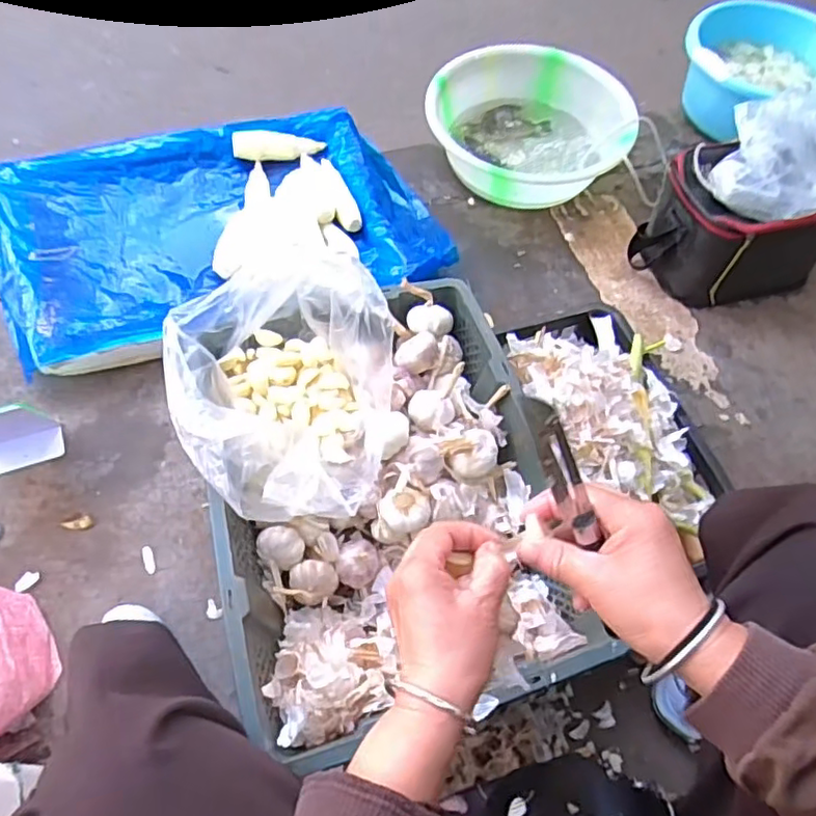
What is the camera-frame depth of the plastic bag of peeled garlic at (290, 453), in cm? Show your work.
Edge pixels: (282, 255), (281, 523)
Real size parallel to the image plane ≈ 27.4 cm
Apparent size = √((282 − 281)² + (523 − 255)²) = 268 px
Focal length ≈ 640 px
Depth = focal length × real size / apparent size = 640 × 27.4 / 268 = 65.4 cm
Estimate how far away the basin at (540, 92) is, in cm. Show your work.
Edge pixels: (426, 120), (640, 120)
Real size parallel to the image plane ≈ 42.3 cm
Apparent size = 640 − 426 = 214 px
Depth = focal length × real size / apparent size = 640 × 42.3 / 214 = 126.5 cm
